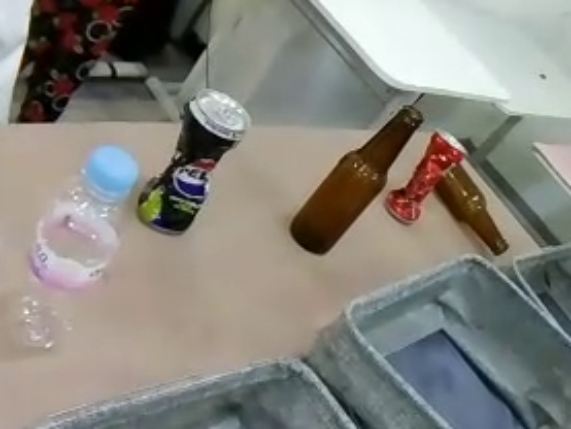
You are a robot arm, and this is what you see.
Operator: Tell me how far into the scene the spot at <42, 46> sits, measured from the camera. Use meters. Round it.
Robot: Its depth is about 1.69 meters.
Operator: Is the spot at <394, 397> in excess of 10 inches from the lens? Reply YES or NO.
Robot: YES
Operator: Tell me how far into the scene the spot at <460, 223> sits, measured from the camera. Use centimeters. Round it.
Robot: It's 108 centimeters away.
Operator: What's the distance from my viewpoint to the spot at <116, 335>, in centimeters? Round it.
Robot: Approximately 58 centimeters.
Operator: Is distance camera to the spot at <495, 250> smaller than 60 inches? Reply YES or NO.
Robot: YES
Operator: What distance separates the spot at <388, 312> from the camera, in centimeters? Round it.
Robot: Looks like 71 centimeters.
